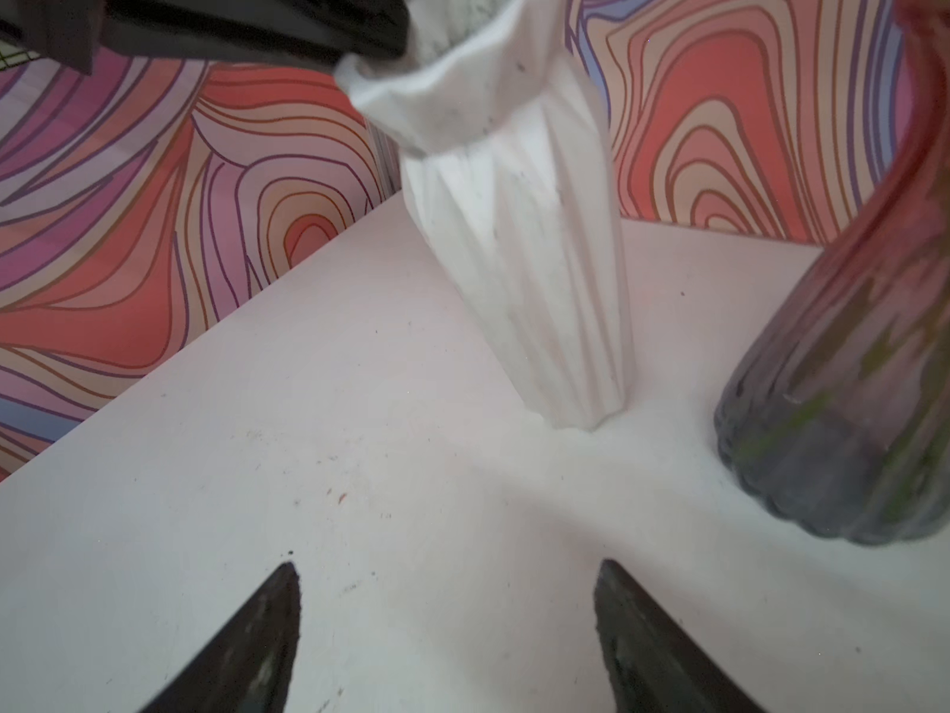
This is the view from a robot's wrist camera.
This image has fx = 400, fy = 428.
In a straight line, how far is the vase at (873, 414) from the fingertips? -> 194 mm
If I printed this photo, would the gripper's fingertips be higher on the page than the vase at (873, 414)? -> no
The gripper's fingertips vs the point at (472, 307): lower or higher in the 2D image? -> lower
